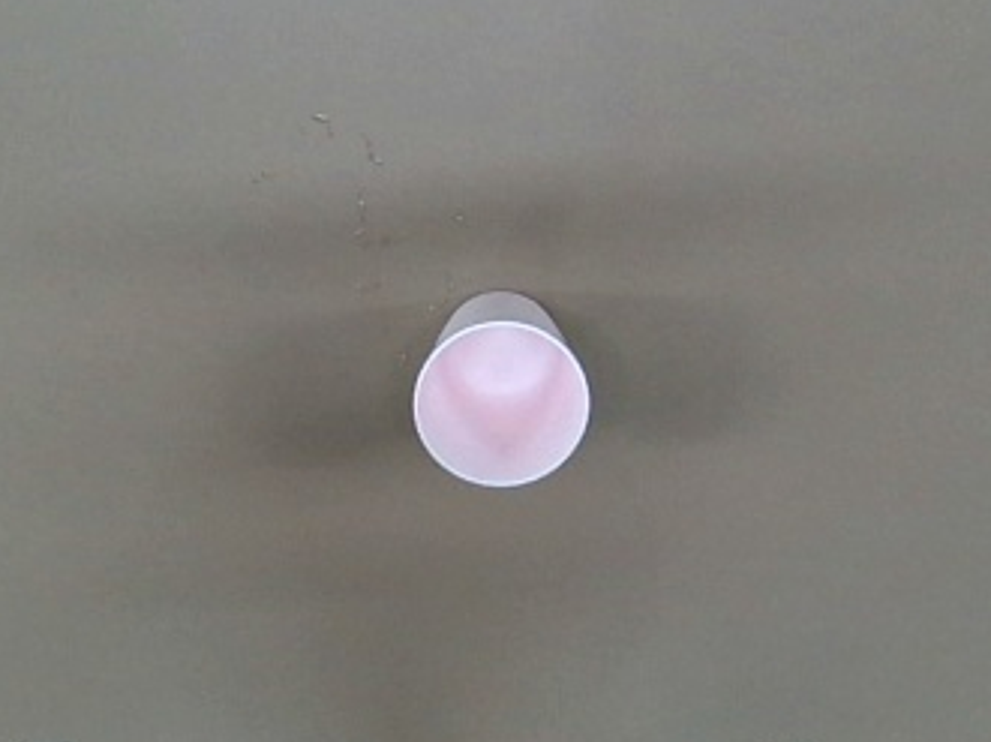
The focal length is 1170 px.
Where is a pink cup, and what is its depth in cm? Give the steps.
Location: (497, 404)
Opposite edges: (440, 336), (565, 462)
Apparent size = √((565 - 440)² + (462 - 336)²) = 177 px
Actual size ≈ 7.8 cm
Depth = focal length · actual size / apparent size = 1170 · 7.8 / 177 = 51.6 cm
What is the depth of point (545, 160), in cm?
55.1
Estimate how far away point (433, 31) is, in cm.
53.0
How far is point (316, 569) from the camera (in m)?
0.621
